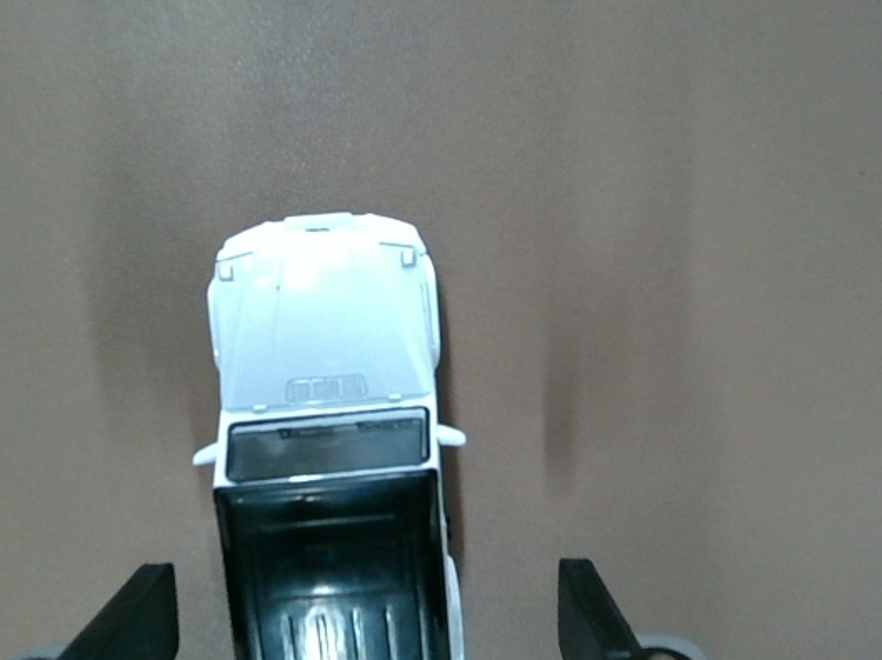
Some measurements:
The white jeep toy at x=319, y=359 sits 0.062 meters from the gripper's fingertips.
